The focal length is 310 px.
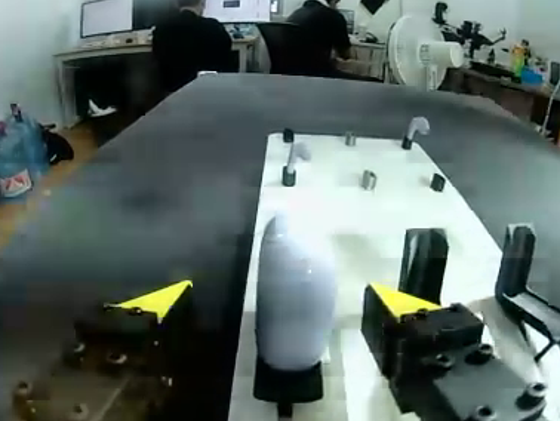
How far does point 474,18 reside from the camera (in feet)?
6.603

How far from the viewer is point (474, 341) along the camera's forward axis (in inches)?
2.56

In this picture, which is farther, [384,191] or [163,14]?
[163,14]

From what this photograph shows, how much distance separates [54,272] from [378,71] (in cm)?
238.3

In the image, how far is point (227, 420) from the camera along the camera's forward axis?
97 millimetres

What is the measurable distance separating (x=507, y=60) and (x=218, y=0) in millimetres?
2547

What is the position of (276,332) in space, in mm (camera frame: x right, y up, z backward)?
(-1, -35, -85)

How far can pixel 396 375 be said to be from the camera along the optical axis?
2.91 inches

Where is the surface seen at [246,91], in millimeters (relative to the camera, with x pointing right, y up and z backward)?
(-56, 199, -493)

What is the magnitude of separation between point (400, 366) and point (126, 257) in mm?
156

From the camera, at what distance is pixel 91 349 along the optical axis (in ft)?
0.214

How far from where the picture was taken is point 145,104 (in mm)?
2697

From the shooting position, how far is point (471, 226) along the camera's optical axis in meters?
0.190

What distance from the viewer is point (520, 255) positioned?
122 mm

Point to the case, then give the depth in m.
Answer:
(294, 288), 0.081 m

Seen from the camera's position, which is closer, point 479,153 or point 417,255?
point 417,255

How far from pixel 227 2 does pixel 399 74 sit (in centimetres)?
177.1

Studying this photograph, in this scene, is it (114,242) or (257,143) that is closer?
(114,242)
